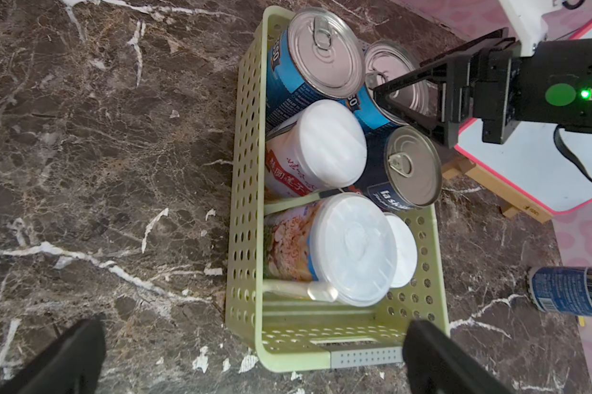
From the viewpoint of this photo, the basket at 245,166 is 0.298 meters away.
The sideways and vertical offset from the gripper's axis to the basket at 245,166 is 0.007 meters left and 0.056 meters down.
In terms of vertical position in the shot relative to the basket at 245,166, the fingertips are further down.
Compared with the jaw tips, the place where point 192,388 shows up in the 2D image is lower.
